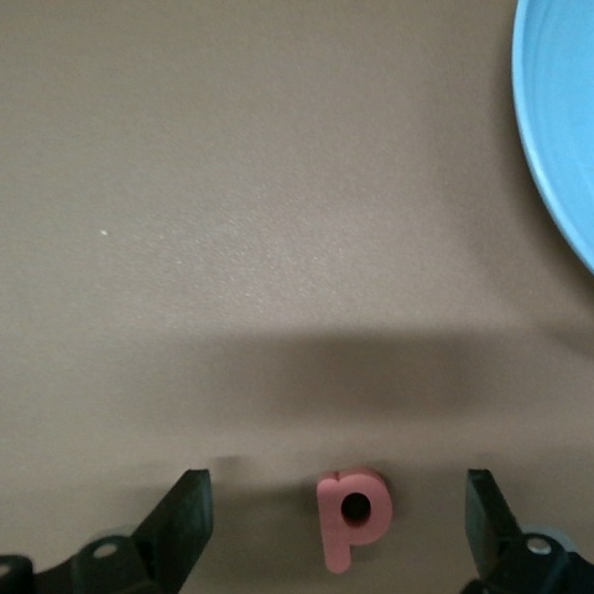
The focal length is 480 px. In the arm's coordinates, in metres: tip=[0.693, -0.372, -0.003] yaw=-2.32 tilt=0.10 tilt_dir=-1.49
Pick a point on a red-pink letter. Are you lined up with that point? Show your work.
Red-pink letter: pixel (352, 515)
Spot straight below the gripper: (338, 483)
Gap right in the picture ≈ 0.004 m
Gap up in the picture ≈ -0.011 m
Picture right, in the arm's axes = (cos(yaw), sin(yaw)) = (cos(-2.32), sin(-2.32)) = (-0.681, -0.732)
Picture up, in the arm's axes = (-sin(yaw), cos(yaw)) = (0.732, -0.681)
Move = gap right × picture right + gap up × picture up = 0.004 × (-0.681, -0.732) + (-0.011) × (0.732, -0.681) = (-0.011, 0.005) m
Goal = tip + move = (0.693, -0.372) + (-0.011, 0.005) = (0.682, -0.367) m
Length of the move = √((-0.011)² + 0.005²) = 0.012 m
Lined up (within 0.02 m)? 0.012 < 0.02, so yes
